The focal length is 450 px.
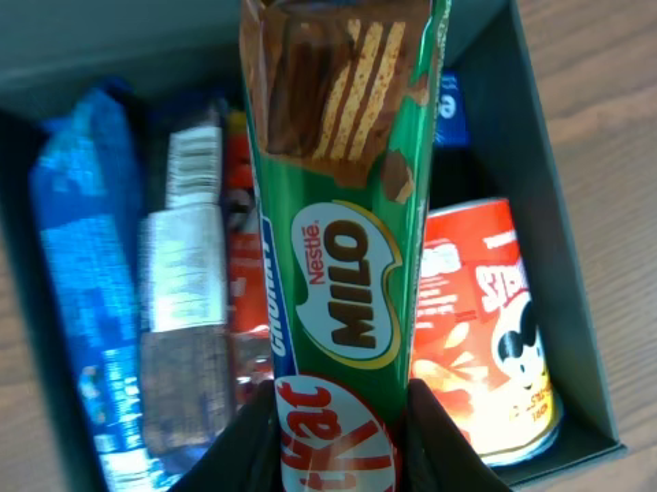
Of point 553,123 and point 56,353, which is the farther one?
point 553,123

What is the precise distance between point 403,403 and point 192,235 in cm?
10.8

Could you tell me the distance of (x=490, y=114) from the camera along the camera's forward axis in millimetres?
196

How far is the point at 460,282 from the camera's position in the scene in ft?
0.563

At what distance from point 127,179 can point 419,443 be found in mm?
138

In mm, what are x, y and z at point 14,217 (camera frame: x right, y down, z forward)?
(-108, -10, 154)

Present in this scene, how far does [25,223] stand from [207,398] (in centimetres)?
8.9

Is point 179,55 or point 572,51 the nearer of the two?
point 179,55

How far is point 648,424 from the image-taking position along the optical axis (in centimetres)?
25.3

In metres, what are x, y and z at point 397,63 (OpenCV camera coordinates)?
(0.009, -0.024, 0.057)

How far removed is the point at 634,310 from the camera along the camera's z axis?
0.253 metres

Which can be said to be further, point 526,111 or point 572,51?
point 572,51

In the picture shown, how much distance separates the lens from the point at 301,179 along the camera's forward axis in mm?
60

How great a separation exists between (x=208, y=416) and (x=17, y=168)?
111 mm

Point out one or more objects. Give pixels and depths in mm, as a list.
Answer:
- silver wrapper [184,274]: 155 mm
- box wall [565,246]: 165 mm
- green KitKat Milo bar [342,205]: 61 mm
- orange-red snack can [498,340]: 172 mm

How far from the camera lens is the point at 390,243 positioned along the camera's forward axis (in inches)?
2.48

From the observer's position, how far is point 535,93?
16.6 centimetres

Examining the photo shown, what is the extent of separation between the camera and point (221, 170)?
163mm
